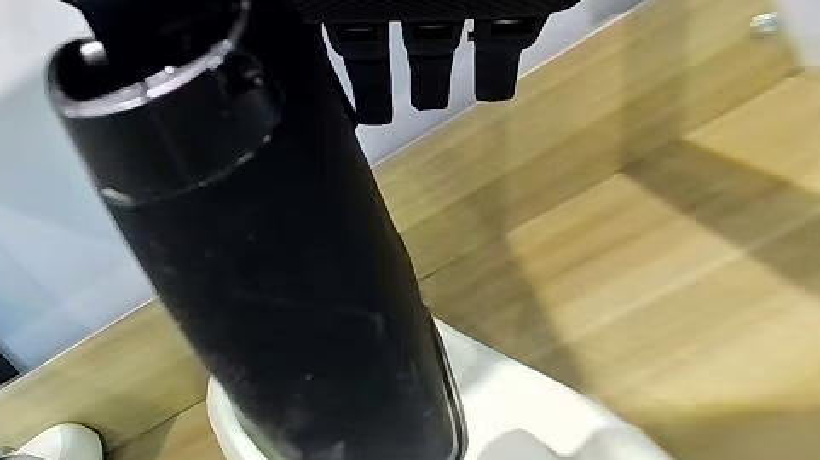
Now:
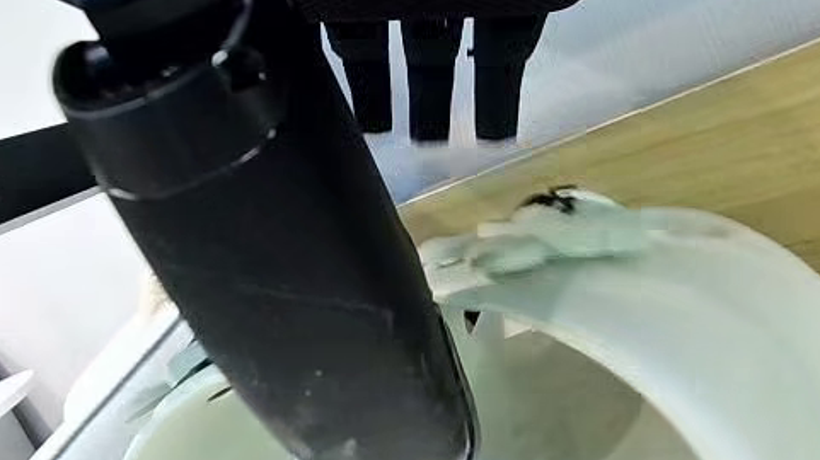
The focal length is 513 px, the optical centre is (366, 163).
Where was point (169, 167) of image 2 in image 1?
on the gripper
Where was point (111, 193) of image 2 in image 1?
on the gripper
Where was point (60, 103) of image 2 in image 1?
on the gripper
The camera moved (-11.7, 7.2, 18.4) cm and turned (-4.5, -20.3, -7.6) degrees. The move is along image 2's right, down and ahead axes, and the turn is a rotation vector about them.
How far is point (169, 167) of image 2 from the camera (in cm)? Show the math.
Match in image 1: it moves with the camera, so can't triangulate
Depth ≈ 5.6 cm
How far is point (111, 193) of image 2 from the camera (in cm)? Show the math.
Match in image 1: it moves with the camera, so can't triangulate
Depth ≈ 6.0 cm
